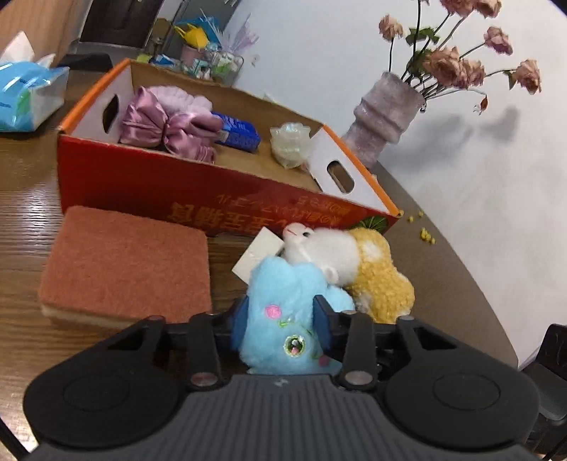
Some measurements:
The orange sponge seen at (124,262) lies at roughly 12 cm from the camera.
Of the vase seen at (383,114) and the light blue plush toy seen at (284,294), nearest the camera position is the light blue plush toy.
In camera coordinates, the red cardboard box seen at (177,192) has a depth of 16 cm.
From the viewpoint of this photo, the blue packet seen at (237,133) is 32 cm away.
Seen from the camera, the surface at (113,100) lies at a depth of 20 cm.
